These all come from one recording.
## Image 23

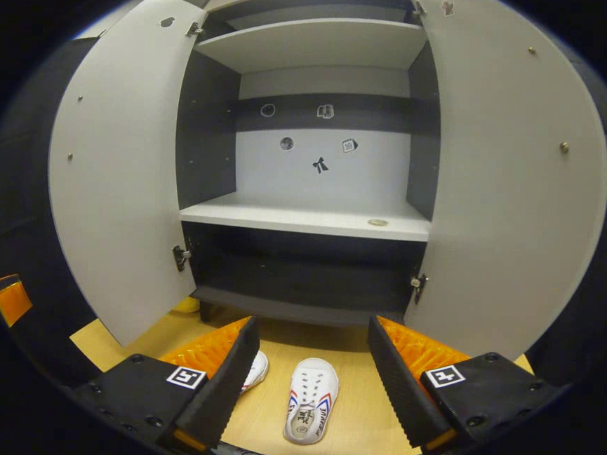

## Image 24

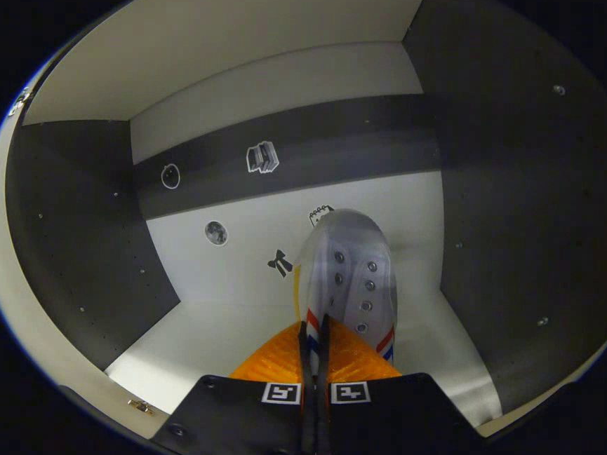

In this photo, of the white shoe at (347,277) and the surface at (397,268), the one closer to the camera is the white shoe at (347,277).
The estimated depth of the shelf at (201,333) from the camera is 0.291 metres.
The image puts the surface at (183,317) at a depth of 0.338 metres.
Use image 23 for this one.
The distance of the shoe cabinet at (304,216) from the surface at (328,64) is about 0.492 metres.
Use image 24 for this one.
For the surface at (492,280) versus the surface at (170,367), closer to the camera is the surface at (492,280).
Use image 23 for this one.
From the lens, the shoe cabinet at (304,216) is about 0.384 metres away.
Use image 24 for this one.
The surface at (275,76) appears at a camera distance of 0.233 metres.
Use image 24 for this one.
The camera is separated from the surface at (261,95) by 0.245 metres.
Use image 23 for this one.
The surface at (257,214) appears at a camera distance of 0.397 metres.
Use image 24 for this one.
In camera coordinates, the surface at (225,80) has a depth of 0.242 metres.
